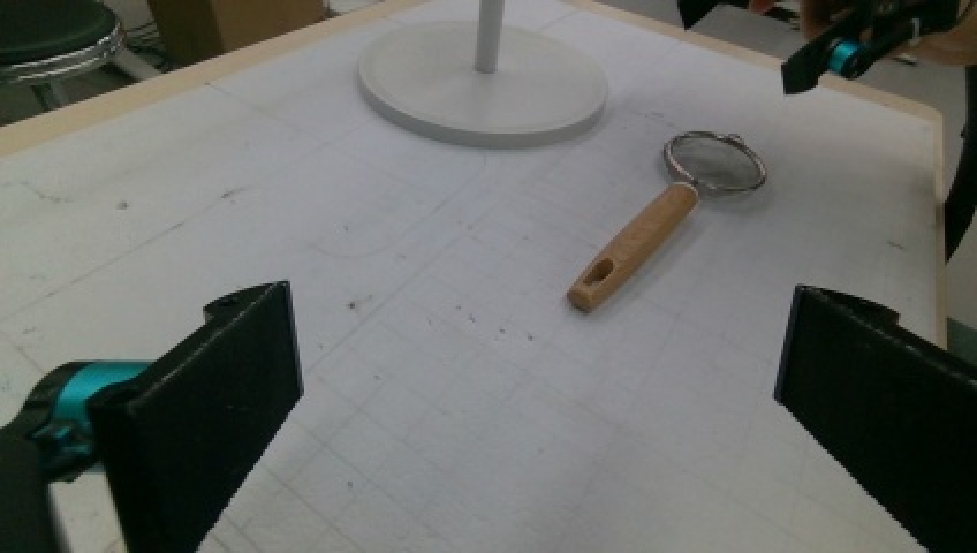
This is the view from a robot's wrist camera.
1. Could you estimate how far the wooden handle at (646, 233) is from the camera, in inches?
11
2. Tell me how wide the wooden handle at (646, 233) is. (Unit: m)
0.02
